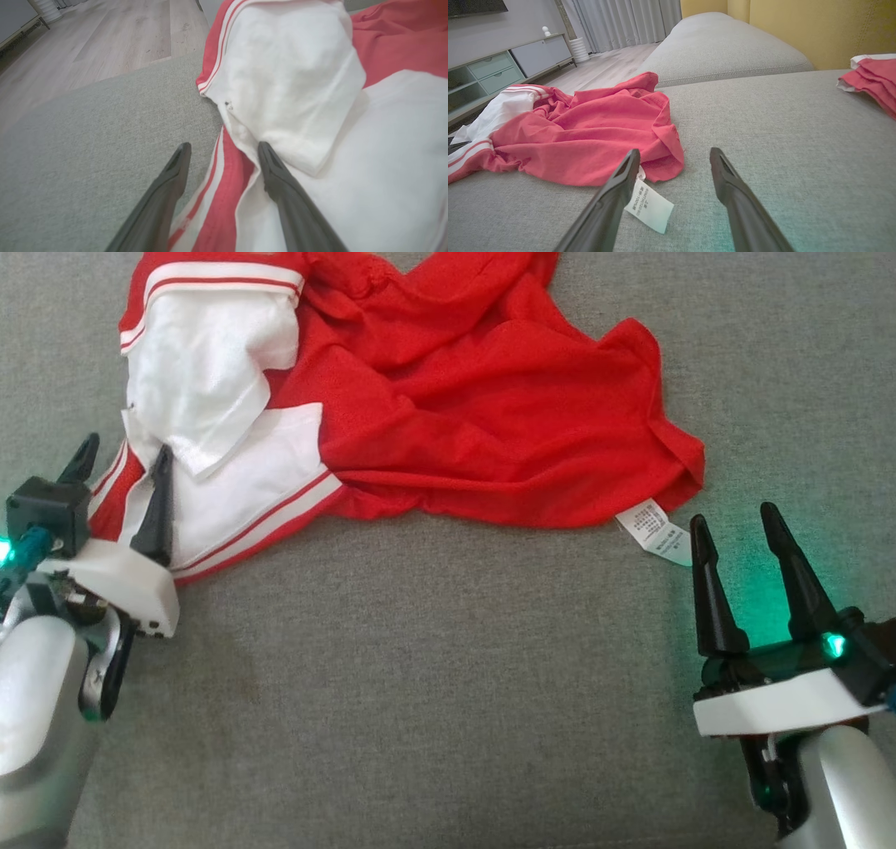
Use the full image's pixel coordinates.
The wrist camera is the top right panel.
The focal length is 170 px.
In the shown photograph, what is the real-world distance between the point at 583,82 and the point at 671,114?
2066mm

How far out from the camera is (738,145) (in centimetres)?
16.1

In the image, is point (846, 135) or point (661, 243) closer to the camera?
point (661, 243)

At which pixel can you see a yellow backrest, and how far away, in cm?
(815, 25), 45.3 cm

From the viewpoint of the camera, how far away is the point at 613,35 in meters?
3.34

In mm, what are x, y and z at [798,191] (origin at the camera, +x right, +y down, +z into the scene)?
(89, 36, 118)

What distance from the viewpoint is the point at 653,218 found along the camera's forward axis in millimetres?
116

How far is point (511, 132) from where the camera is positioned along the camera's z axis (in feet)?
0.64

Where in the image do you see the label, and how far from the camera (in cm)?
(649, 206), 11.6 cm

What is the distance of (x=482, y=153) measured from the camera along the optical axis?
0.19 metres

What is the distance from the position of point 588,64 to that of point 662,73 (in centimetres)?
271.2

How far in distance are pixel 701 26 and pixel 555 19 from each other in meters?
2.98

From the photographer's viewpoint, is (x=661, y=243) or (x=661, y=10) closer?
(x=661, y=243)

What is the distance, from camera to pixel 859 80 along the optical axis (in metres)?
0.19

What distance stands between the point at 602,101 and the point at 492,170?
14.6 centimetres

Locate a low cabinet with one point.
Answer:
[501,66]

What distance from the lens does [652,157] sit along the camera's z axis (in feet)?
0.47

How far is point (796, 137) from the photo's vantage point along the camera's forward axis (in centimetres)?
15.7

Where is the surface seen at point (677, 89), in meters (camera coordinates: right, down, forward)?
(0.011, -0.092, 0.313)

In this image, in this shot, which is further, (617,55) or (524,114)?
(617,55)
